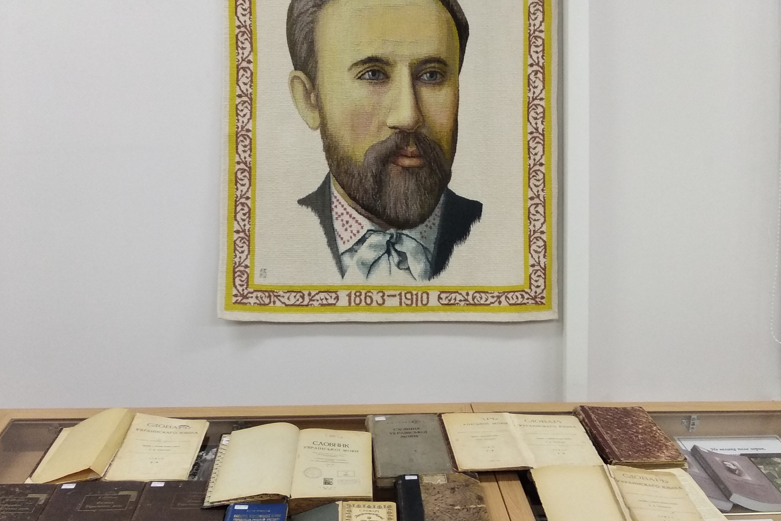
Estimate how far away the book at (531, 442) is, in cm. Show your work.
Edges: (449, 443), (592, 443)
Real size ≈ 34.5 cm
Apparent size = 592 - 449 = 143 px
Focal length ≈ 760 px
Depth = focal length · real size / apparent size = 760 · 34.5 / 143 = 183.4 cm
